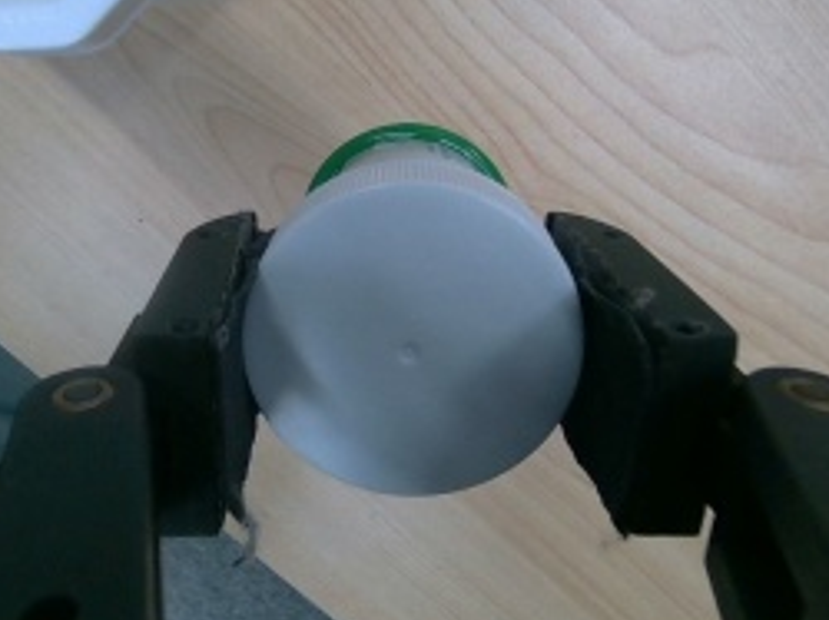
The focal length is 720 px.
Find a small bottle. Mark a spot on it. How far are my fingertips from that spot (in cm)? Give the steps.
Where the fingertips would meet: pixel (400, 273), depth ≈ 11.2 cm
Small bottle: pixel (416, 323), depth ≈ 8.2 cm
Ahead = object depth − fingertip depth = 8.2 − 11.2 = -3.0 cm
Right of the fingertips ≈ -0.1 cm
Down from the fingertips ≈ 0.4 cm
Total distance = √(ahead² + right² + down²) = √((-3.0)² + (-0.1)² + 0.4²) = 3.0 cm
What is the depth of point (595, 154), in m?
0.238
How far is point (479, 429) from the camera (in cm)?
8.5
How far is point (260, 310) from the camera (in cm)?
8.4
